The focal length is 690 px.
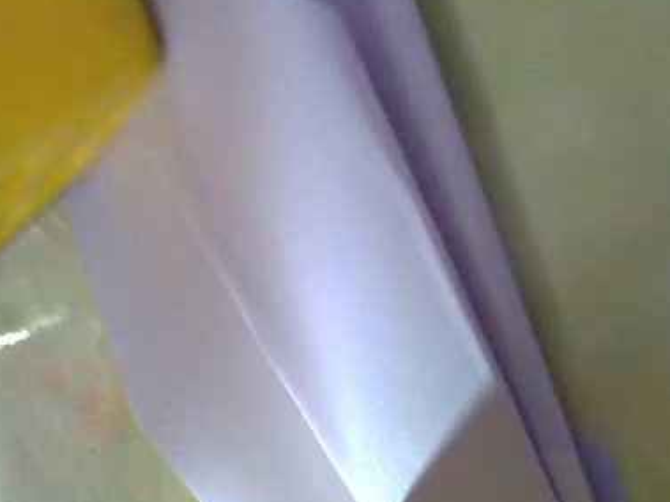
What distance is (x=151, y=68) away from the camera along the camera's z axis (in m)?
0.097

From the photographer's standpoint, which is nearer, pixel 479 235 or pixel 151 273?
pixel 479 235

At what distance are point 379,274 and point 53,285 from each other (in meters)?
0.107

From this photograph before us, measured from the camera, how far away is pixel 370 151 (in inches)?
2.94

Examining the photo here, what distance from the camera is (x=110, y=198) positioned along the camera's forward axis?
0.124 meters

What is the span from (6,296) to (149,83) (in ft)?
0.371

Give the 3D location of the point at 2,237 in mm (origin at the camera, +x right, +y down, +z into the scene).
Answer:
(-54, -2, 114)

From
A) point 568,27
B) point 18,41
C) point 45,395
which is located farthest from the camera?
point 45,395

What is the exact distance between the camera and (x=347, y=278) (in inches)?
3.23

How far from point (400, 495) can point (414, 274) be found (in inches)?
1.20

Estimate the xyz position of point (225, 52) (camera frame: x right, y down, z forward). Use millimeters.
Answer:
(-14, -25, 89)

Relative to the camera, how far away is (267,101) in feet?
0.279

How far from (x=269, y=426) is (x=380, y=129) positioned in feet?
0.170

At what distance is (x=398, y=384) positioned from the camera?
80 mm

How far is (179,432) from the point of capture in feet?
0.421

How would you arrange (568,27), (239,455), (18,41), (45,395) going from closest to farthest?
(568,27)
(18,41)
(239,455)
(45,395)

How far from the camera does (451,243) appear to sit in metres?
0.069

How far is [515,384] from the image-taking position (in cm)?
6.7

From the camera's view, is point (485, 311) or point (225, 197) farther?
point (225, 197)

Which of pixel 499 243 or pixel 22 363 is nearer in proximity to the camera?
pixel 499 243

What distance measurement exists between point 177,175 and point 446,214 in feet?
0.166

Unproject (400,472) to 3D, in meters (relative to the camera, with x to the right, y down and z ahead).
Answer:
(0.008, 0.028, 0.084)
